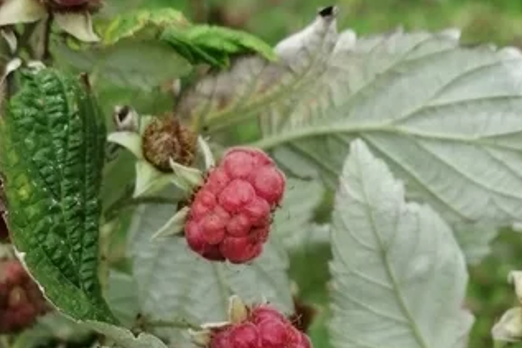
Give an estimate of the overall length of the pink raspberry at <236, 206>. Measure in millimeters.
18 mm end to end.
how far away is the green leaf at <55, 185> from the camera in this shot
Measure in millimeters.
Its depth is about 291 mm.
